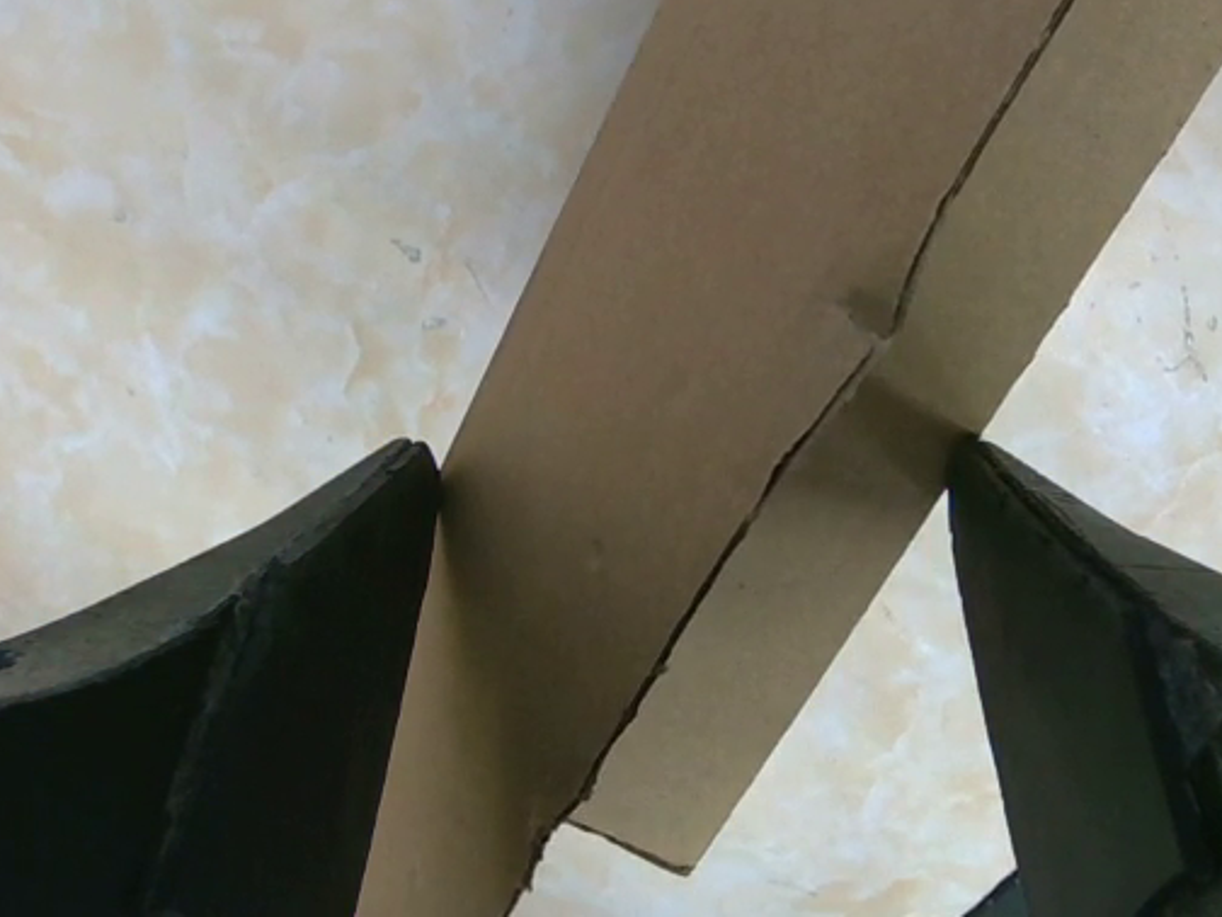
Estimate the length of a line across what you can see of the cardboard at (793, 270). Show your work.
Real span ≈ 6.2 cm
Edge pixels: (597, 143), (995, 402)
Span in the image = √((995 − 597)² + (402 − 143)²) = 475 px
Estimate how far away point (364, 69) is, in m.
0.319
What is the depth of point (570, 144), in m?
0.320
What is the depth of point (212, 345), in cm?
35.6
